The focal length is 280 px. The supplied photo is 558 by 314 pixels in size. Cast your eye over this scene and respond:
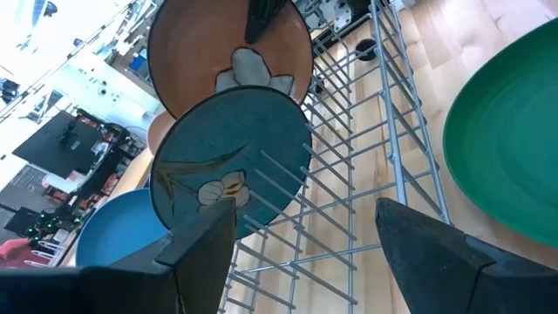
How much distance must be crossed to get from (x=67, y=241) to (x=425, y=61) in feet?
9.05

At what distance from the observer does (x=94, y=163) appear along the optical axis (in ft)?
8.74

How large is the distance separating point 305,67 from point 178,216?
0.829 feet

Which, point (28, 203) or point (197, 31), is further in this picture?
point (28, 203)

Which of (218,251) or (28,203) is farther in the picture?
(28,203)

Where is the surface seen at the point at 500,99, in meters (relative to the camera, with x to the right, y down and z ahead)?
(0.237, -0.065, 0.303)

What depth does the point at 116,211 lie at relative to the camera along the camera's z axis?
0.46m

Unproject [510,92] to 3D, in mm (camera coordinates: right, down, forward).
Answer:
(246, -72, 300)

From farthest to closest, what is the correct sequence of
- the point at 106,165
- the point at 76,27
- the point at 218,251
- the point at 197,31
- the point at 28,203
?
the point at 76,27 → the point at 28,203 → the point at 106,165 → the point at 197,31 → the point at 218,251

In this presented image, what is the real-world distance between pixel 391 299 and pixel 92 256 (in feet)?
1.35

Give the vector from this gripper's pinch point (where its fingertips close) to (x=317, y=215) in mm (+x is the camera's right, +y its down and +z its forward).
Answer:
(42, 62, 302)

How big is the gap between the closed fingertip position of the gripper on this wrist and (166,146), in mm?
199

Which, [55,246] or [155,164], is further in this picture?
[55,246]

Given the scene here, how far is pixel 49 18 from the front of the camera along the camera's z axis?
4227 mm

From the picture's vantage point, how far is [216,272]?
8.2 centimetres

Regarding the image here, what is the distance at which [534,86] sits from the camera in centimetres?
28.8

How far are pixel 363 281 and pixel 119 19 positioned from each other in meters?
5.97

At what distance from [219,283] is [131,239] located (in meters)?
0.44

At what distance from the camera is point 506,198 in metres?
0.25

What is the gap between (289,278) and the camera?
383 millimetres

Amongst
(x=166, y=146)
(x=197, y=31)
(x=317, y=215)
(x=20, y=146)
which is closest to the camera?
(x=166, y=146)

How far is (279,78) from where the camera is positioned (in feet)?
1.30

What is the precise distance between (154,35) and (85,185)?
9.233ft

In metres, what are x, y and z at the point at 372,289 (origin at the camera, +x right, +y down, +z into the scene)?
(0.096, 0.136, 0.295)

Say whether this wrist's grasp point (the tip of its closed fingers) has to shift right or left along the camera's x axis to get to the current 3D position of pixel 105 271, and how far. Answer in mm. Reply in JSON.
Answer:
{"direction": "left", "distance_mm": 33}

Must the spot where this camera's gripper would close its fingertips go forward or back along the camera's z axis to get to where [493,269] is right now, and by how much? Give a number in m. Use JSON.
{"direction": "back", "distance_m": 0.052}

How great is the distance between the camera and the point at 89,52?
15.446ft
